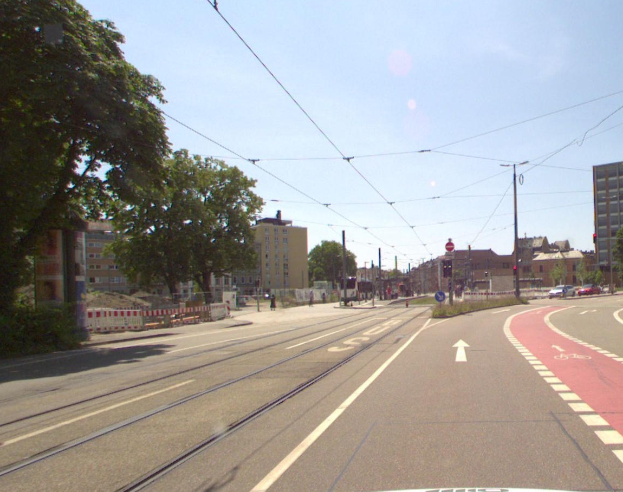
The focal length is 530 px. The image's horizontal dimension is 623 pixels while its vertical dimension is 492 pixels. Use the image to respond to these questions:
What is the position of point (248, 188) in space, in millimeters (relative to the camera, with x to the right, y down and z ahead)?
(-7901, -8141, 83669)

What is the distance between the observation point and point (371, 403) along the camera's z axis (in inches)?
290

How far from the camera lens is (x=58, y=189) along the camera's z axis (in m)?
20.6

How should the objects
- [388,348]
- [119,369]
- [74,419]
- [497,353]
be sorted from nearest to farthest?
[74,419] < [497,353] < [119,369] < [388,348]

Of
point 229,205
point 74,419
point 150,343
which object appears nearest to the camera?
point 74,419

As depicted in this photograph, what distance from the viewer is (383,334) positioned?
18.9m

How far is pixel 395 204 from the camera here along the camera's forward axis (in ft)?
81.4

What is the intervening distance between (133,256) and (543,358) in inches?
2701

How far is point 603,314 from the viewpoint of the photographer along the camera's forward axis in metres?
26.8

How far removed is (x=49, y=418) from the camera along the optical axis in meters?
8.42

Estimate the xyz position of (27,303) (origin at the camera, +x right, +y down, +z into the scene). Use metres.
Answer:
(-8.67, 1.98, 20.22)

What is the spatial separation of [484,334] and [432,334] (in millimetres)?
1876

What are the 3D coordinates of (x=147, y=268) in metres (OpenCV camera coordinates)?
(-18.61, 3.05, 72.42)

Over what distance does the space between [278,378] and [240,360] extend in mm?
3403

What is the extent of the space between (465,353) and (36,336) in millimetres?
13743

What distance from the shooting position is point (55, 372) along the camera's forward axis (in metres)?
13.8

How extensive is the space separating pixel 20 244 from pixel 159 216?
52.6 meters

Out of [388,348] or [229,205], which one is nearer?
[388,348]

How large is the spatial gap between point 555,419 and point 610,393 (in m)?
1.91

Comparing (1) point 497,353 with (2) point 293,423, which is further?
(1) point 497,353

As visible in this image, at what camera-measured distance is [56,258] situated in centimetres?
2164

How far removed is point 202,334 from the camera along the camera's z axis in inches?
1009

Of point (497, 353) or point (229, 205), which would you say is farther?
point (229, 205)
